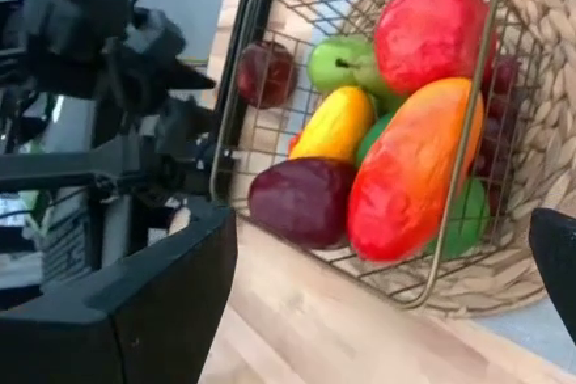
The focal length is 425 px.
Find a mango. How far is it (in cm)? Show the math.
Pixel: (412, 180)
Edges: (383, 261), (426, 84)
Span in the image = sqrt((426 - 383)**2 + (261 - 84)**2) = 182 px
True span ~ 10.9 cm
Depth = focal length * true span / span in the image = 425 * 10.9 / 182 = 25.5 cm
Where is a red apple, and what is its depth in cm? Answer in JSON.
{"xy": [432, 33], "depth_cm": 26.0}
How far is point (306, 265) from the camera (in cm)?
51.6
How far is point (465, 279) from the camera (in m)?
0.352
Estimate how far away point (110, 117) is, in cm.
88.1
